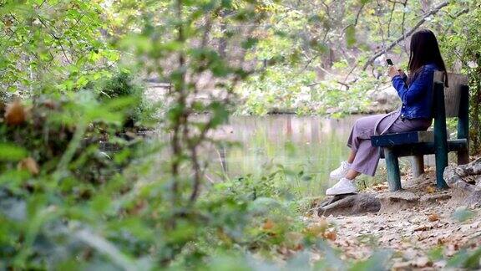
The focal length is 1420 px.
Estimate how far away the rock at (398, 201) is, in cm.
1226.6
